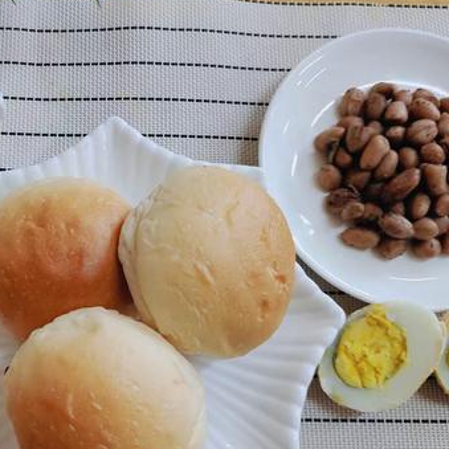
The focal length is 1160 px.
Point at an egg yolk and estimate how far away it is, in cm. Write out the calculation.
Location: (370, 350)
Endpoints: (350, 386), (388, 318)
Apparent span = √((388 - 350)² + (386 - 318)²) = 78 px
Physical span ≈ 3.2 cm
Distance from the camera = focal length × physical span / apparent span = 1160 × 3.2 / 78 = 47.6 cm
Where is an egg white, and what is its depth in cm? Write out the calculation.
Location: (407, 374)
Endpoints: (337, 403), (440, 322)
Apparent span = √((440 - 337)² + (403 - 322)²) = 131 px
Physical span ≈ 5.4 cm
Distance from the camera = focal length × physical span / apparent span = 1160 × 5.4 / 131 = 47.8 cm
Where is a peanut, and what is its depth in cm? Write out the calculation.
Location: (360, 237)
Endpoints: (341, 236), (379, 240)
Apparent span = √((379 - 341)² + (240 - 236)²) = 38 px
Physical span ≈ 1.7 cm
Distance from the camera = focal length × physical span / apparent span = 1160 × 1.7 / 38 = 51.9 cm
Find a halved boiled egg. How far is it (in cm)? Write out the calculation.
Location: (382, 355)
Endpoints: (327, 395), (436, 318)
Apparent span = √((436 - 327)² + (395 - 318)²) = 133 px
Physical span ≈ 5.5 cm
Distance from the camera = focal length × physical span / apparent span = 1160 × 5.5 / 133 = 48.0 cm
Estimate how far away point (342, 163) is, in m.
0.505
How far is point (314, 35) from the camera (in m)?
0.538
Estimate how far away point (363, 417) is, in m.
0.484
